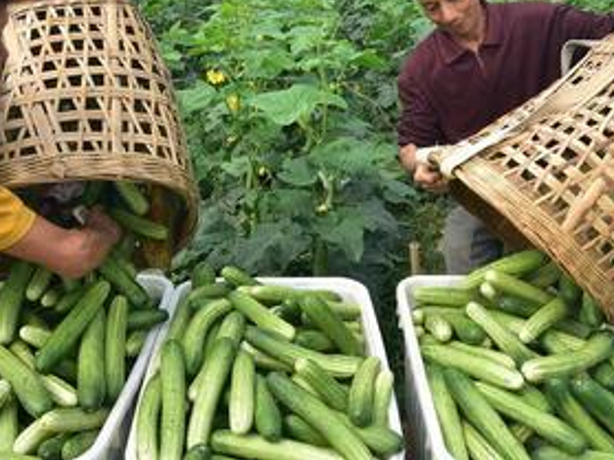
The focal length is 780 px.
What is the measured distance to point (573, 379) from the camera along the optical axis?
8.01 feet

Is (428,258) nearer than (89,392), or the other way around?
(89,392)

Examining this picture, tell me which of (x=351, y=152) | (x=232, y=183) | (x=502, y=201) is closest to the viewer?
(x=502, y=201)

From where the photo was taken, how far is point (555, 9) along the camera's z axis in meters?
3.60

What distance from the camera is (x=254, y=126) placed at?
390cm

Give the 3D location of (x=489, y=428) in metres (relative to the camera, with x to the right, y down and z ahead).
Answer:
(0.52, 0.56, 2.27)

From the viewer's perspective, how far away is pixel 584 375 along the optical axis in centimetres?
247

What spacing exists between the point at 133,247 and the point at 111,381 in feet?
1.75

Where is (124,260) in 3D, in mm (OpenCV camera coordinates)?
(-642, 105, 2739)

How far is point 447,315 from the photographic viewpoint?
280 centimetres

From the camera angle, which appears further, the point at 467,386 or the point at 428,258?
the point at 428,258

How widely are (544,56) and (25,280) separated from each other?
2.47 m

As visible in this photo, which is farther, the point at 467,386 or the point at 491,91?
the point at 491,91

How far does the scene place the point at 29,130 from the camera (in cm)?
225

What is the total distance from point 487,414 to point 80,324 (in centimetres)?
131

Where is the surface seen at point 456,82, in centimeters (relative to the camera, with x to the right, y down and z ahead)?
(71, -71, 369)

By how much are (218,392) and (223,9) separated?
3.16 meters

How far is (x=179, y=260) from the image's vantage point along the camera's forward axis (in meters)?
4.20

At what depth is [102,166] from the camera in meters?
2.18

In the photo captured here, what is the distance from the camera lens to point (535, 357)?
2.52 m

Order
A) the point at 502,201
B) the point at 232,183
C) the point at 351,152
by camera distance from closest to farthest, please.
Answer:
the point at 502,201 → the point at 351,152 → the point at 232,183

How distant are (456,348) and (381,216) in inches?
51.4

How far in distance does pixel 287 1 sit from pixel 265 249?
4.32 meters
